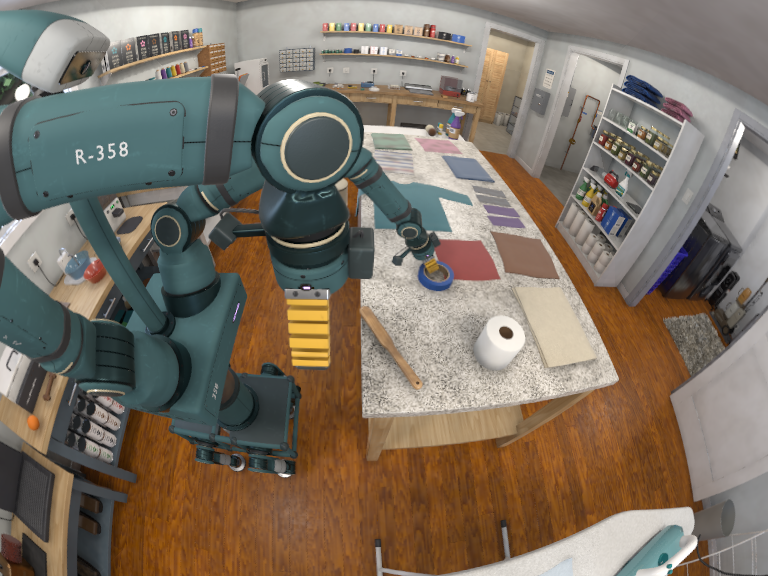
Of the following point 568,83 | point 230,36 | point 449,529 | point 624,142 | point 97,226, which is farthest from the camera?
point 568,83

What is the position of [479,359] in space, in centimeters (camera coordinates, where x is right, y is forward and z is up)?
(24.6, 71.5, -18.4)

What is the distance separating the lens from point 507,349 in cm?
64.0

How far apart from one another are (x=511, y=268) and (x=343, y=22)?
12.818ft

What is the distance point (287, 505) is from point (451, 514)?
0.79m

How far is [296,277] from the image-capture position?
0.741 feet

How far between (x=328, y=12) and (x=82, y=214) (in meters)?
4.12

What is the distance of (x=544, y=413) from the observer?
3.259 ft

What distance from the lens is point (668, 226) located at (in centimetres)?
164.0

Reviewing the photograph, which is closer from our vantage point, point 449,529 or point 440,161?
point 449,529

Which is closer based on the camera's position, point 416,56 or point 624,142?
point 624,142

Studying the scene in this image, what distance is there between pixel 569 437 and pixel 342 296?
5.737 ft

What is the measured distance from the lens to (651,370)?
1.68 metres

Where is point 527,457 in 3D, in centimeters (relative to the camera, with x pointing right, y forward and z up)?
(79.2, 130.3, -93.5)

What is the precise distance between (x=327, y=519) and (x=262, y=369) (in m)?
0.78

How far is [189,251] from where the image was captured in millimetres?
561

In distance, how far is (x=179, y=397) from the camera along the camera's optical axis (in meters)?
0.45

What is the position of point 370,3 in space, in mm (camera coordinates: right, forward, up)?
(-173, 2506, 3636)

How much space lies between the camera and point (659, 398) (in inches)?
59.06

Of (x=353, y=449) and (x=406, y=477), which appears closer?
(x=406, y=477)

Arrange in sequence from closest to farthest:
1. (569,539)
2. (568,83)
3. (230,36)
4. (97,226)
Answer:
(97,226), (569,539), (230,36), (568,83)

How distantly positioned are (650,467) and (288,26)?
5792 millimetres

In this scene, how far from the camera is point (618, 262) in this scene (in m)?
2.07
